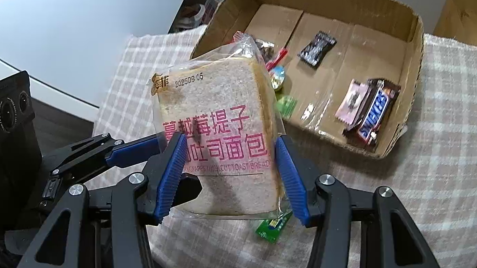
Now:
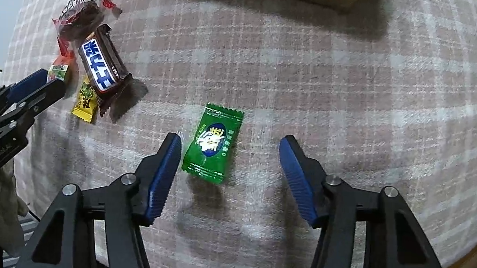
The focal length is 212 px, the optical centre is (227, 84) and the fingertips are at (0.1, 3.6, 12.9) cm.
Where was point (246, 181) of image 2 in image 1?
[286, 243]
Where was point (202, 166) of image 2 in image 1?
[266, 233]
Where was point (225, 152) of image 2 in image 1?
[280, 229]
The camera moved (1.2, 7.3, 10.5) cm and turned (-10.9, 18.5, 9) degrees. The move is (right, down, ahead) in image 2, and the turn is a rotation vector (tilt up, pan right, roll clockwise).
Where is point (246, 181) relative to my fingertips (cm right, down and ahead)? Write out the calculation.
Same point in image 1: (286, 243)
Lens distortion: too large to triangulate
Estimated depth ≈ 12.1 cm
Right of the camera ≈ 1.1 cm
Down from the camera ≈ 6.0 cm
Offset = (right, down, depth) − fingertips = (1.1, 6.0, 12.1) − (0.1, 3.6, 12.9) = (1.0, 2.4, -0.8) cm
Between the fingers? no
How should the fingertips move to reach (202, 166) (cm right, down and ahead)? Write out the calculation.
Same point in image 1: (266, 233)
Lens distortion: too large to triangulate
Estimated depth ≈ 11.0 cm
Right of the camera ≈ -1.4 cm
Down from the camera ≈ 4.5 cm
Offset = (right, down, depth) − fingertips = (-1.4, 4.5, 11.0) − (0.1, 3.6, 12.9) = (-1.5, 0.9, -1.9) cm
Between the fingers? yes
